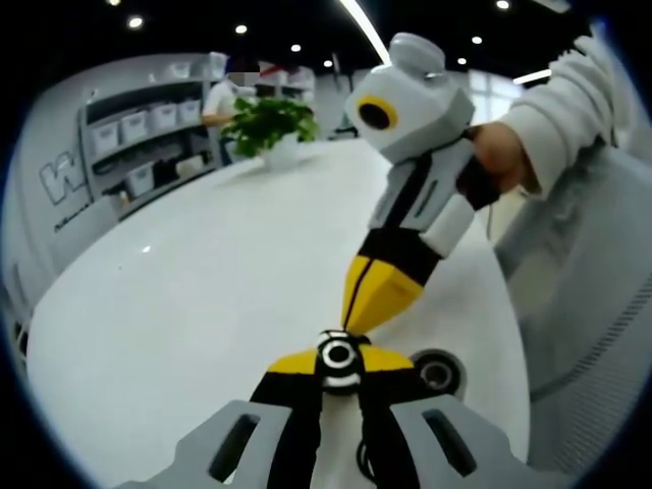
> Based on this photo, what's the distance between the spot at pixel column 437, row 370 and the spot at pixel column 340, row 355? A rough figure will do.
6 cm.
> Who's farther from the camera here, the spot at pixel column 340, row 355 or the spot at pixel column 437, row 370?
The spot at pixel column 340, row 355.
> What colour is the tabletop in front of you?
White.
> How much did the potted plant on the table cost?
I can't tell from a photo.
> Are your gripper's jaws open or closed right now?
Nearly closed, on a small part.
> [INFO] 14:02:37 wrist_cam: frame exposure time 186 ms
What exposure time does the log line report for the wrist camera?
The log reports an exposure time of 186 ms.
